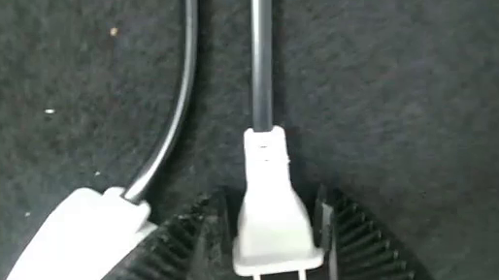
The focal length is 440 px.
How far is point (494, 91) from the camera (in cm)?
10.8
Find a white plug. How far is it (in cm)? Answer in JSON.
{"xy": [274, 243], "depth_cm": 11.3}
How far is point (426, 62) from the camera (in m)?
0.10
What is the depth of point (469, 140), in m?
0.11
